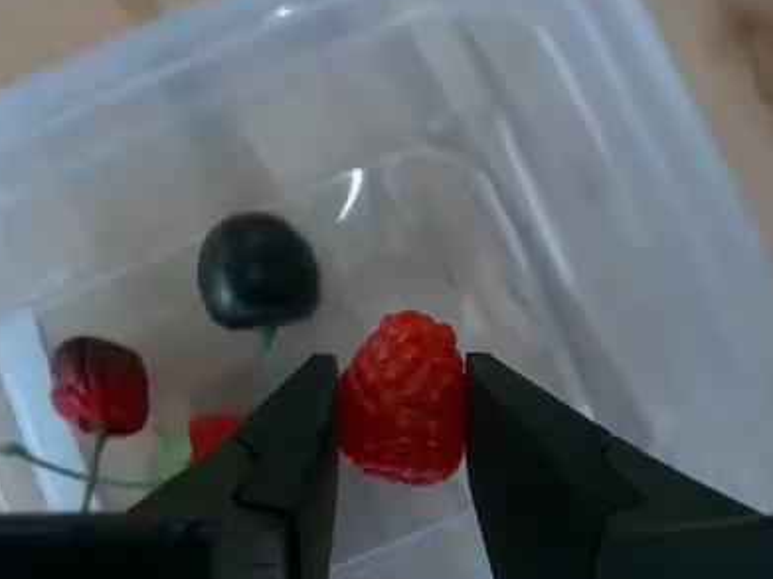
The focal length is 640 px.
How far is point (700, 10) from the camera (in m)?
0.141
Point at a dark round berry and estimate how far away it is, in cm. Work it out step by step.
Position in the image: (257, 271)
Opposite edges: (198, 270), (319, 270)
Size in pixels = 319 − 198 = 121 px
Real size ≈ 2.6 cm
Depth = focal length × real size / size in pixels = 640 × 2.6 / 121 = 13.8 cm
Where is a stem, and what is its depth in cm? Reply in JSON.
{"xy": [93, 467], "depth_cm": 14.6}
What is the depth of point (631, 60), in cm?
14.2
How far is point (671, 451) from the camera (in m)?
0.139
